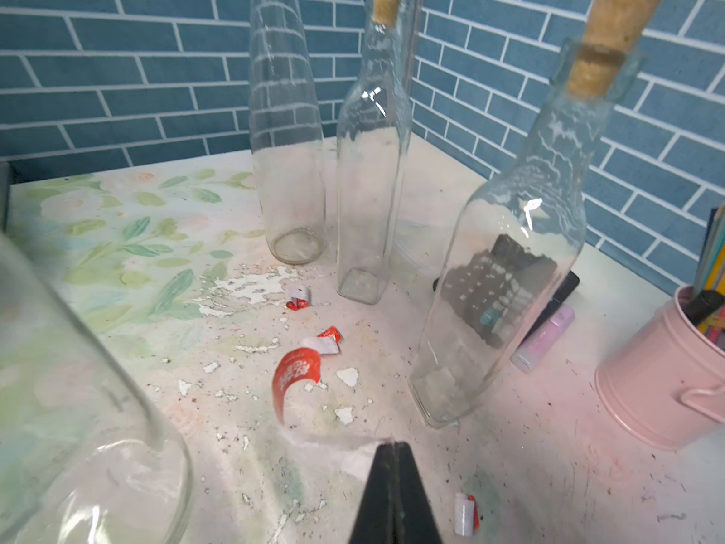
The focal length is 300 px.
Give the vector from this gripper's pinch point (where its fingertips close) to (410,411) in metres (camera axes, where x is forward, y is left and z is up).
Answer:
(0.184, -0.037, -0.067)

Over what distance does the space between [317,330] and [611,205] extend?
0.51 meters

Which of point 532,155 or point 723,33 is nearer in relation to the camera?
point 532,155

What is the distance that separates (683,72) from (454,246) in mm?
464

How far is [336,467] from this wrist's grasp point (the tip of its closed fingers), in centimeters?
17.7

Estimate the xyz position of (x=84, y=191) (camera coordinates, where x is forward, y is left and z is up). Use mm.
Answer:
(472, 393, 105)

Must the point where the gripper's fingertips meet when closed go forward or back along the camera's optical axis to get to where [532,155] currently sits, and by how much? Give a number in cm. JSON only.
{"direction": "forward", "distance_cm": 4.7}

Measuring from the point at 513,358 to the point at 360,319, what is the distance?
0.567 feet

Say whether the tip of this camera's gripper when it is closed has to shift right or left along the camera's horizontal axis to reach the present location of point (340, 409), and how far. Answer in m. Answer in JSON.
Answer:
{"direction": "left", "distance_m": 0.027}

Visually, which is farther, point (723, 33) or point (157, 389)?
point (723, 33)

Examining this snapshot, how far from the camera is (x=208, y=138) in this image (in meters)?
0.63

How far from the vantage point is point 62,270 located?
1.203 ft

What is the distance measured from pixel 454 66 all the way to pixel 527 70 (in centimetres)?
17.0

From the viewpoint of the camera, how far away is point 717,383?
21.2 centimetres

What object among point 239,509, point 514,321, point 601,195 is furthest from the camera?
point 601,195

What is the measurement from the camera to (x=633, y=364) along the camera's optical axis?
0.27 metres

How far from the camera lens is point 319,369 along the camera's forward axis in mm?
301

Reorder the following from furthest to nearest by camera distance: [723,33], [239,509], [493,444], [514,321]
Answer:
[723,33] > [493,444] > [239,509] > [514,321]

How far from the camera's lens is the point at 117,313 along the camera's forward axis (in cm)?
33.1

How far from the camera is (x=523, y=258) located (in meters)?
0.15

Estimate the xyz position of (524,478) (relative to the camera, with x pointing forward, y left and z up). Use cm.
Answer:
(24.3, -13.7, -16.3)

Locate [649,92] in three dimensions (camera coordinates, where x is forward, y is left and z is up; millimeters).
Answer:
(402, -402, 234)

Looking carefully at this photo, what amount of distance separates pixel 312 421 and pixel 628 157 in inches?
22.09

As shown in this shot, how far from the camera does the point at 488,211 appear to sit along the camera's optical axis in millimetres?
156

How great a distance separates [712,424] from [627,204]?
34.4 centimetres

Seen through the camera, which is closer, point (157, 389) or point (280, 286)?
point (157, 389)

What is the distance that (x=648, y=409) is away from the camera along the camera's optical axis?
258 millimetres
